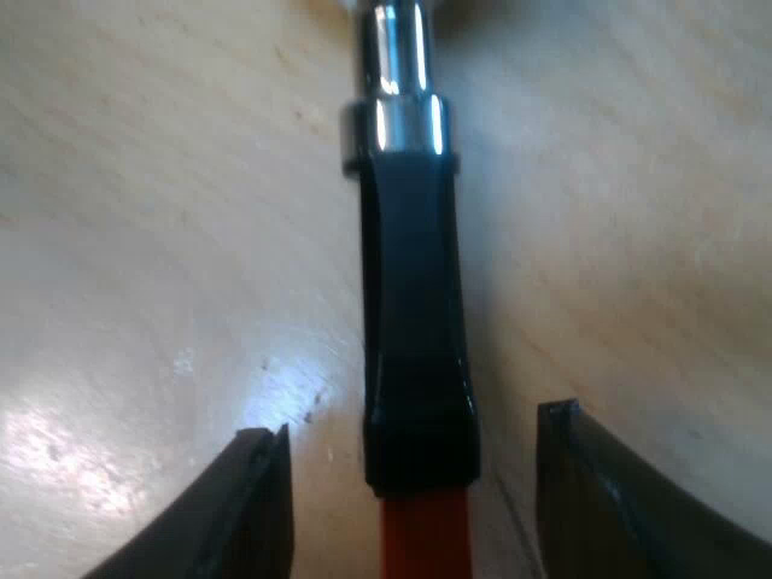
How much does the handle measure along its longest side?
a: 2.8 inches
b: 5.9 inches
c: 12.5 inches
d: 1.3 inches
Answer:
a
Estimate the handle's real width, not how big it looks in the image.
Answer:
0.8 inches
